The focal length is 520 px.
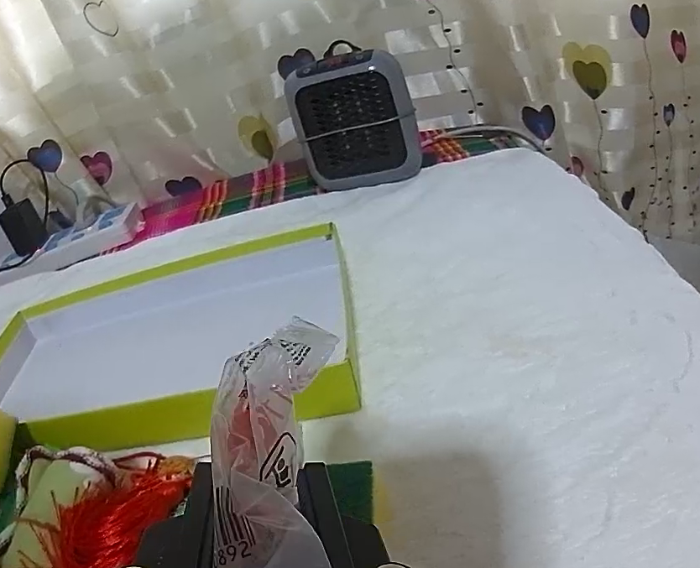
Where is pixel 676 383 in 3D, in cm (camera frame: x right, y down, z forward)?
(16.7, 4.3, 21.9)

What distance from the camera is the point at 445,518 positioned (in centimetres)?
19.1

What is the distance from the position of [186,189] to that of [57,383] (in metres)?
0.38

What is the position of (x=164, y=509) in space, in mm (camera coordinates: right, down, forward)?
(-75, 93, 188)

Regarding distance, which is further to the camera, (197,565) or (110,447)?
(110,447)

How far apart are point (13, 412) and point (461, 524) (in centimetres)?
31.2

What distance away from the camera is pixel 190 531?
80 millimetres

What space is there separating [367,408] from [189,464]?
0.09 meters

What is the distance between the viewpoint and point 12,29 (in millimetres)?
512

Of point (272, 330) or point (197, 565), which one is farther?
point (272, 330)

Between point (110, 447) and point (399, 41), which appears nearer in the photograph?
point (110, 447)

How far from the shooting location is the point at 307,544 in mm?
74

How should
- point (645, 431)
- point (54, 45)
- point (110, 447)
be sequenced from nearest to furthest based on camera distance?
point (645, 431) < point (110, 447) < point (54, 45)

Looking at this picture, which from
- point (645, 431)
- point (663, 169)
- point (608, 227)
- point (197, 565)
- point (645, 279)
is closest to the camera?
point (197, 565)

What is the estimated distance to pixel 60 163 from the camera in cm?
58.2

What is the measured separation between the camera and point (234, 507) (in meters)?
0.09

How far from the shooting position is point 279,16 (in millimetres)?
532

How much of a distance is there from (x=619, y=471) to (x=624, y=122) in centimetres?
57.8

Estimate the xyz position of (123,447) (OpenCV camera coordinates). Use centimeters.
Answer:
(-12.4, 9.0, 25.6)

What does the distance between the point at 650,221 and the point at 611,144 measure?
16.8cm

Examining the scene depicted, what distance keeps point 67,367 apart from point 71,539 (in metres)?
0.20

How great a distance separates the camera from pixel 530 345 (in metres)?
0.27

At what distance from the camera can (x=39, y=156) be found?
0.56m
